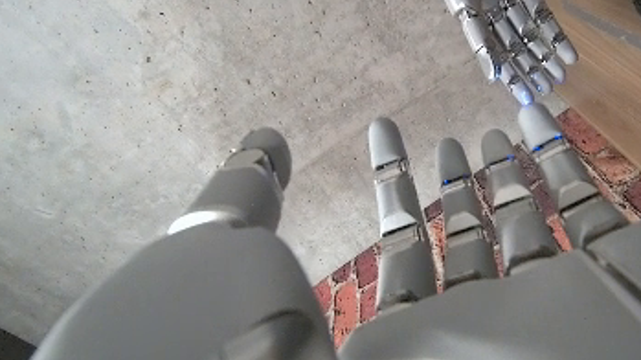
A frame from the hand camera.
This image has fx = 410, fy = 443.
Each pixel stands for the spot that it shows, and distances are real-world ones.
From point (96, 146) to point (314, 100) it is 0.475 m.
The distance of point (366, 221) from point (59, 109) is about 0.697 m.
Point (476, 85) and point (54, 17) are 0.846 m apart.
